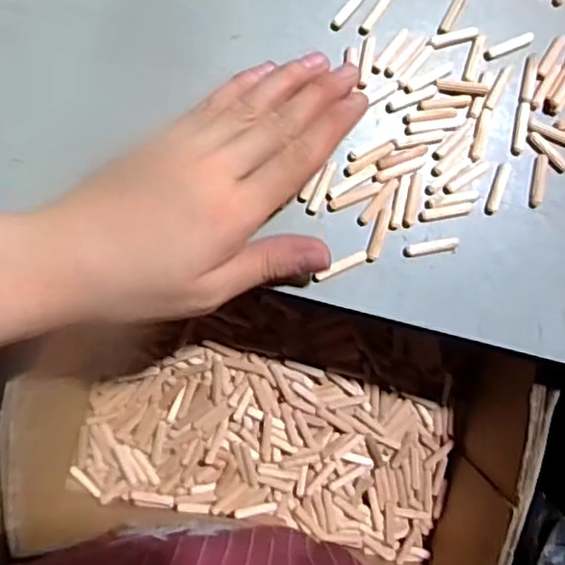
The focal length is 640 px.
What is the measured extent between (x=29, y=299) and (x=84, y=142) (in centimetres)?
8.8

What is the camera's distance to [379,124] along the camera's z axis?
340mm

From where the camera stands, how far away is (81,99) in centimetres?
33.4

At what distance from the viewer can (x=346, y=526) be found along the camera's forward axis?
18.61 inches

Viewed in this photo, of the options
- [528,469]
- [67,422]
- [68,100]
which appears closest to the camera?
[68,100]

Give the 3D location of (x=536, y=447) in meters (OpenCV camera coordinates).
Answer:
(0.155, 0.099, 0.389)

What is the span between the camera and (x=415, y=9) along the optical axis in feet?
1.12

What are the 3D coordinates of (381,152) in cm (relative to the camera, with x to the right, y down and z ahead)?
(5.4, -7.1, 33.8)

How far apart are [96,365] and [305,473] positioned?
0.16 m

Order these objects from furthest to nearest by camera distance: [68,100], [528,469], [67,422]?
[67,422] → [528,469] → [68,100]

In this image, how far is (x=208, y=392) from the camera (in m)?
0.46

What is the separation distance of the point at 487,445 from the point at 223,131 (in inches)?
11.12

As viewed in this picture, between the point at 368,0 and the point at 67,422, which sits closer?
the point at 368,0

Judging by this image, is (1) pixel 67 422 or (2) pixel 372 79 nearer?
(2) pixel 372 79

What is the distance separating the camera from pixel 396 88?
13.39 inches

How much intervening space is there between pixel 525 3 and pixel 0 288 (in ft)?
1.02

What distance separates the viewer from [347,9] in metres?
0.34

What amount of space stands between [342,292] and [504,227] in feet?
0.32

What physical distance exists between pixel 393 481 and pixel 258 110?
0.30m

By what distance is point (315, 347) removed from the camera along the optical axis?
46.5 centimetres

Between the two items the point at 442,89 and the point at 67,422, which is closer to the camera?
the point at 442,89

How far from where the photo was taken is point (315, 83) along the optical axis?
0.32 m

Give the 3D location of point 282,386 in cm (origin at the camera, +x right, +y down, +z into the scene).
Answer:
(0.2, 7.1, 45.9)
